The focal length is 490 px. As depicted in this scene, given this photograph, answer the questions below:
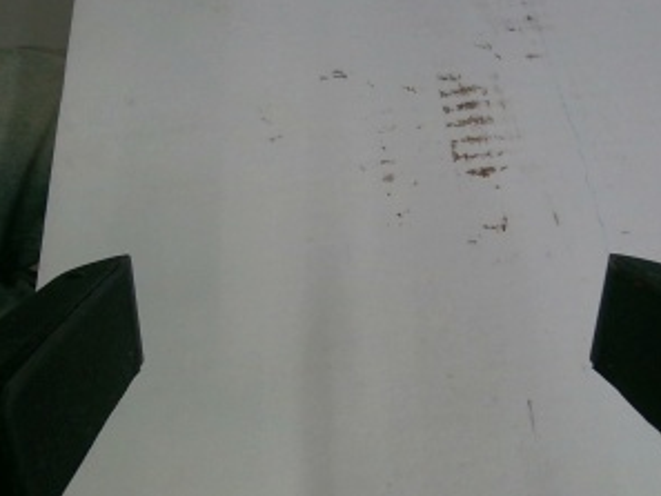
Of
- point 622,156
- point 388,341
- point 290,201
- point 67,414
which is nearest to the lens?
point 67,414

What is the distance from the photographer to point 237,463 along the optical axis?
0.715 ft

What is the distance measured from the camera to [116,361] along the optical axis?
84 millimetres

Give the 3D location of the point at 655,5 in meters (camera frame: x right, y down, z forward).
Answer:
(0.222, -0.166, 0.330)

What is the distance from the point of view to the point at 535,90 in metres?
0.299

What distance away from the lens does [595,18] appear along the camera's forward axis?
1.056 ft

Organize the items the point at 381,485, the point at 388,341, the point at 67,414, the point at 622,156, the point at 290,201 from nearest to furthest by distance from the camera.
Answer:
the point at 67,414 → the point at 381,485 → the point at 388,341 → the point at 290,201 → the point at 622,156

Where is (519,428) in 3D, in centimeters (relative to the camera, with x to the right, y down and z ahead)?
(9.0, 8.6, 23.2)

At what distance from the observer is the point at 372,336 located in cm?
24.1

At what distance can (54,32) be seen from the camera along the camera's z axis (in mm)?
1107

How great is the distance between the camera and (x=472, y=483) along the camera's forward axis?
0.222 m

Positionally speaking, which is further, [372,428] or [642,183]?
[642,183]

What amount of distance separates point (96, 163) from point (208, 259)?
0.278 feet

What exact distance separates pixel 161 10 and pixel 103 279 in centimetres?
27.8

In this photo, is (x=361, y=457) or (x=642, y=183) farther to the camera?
(x=642, y=183)

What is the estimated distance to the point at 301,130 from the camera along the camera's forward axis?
0.278 meters

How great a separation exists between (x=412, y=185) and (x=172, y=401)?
0.547 ft

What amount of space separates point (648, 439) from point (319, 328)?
0.167 meters

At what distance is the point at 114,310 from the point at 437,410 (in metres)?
0.185

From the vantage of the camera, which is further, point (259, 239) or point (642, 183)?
point (642, 183)

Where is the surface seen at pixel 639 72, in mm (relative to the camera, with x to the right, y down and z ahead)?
(198, -112, 309)

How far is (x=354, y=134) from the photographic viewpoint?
0.279 meters

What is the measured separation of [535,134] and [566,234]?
2.51 inches
